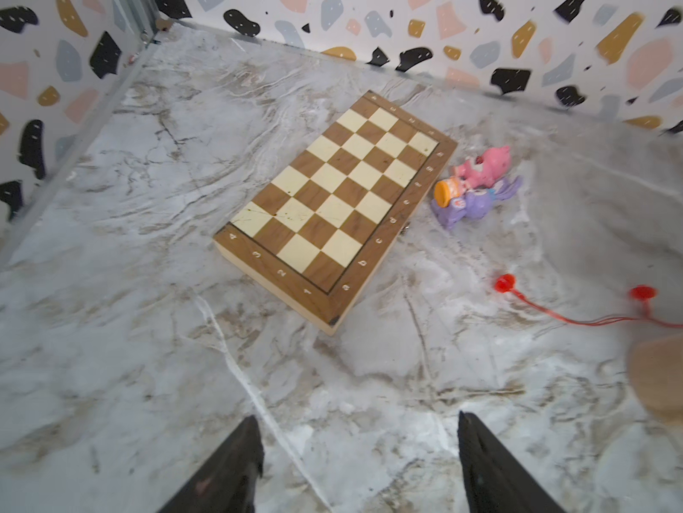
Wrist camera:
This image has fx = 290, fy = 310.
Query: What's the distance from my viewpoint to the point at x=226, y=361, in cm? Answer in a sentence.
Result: The point at x=226, y=361 lies at roughly 22.8 cm from the camera.
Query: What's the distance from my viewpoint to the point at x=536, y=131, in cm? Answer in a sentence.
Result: The point at x=536, y=131 lies at roughly 38.4 cm from the camera.
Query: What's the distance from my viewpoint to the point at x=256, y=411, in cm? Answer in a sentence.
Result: The point at x=256, y=411 lies at roughly 21.4 cm from the camera.
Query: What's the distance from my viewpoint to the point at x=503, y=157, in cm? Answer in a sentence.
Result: The point at x=503, y=157 lies at roughly 30.7 cm from the camera.
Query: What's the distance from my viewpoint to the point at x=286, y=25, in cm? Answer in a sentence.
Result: The point at x=286, y=25 lies at roughly 43.0 cm from the camera.
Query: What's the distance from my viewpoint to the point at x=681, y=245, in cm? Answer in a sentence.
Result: The point at x=681, y=245 lies at roughly 31.6 cm from the camera.
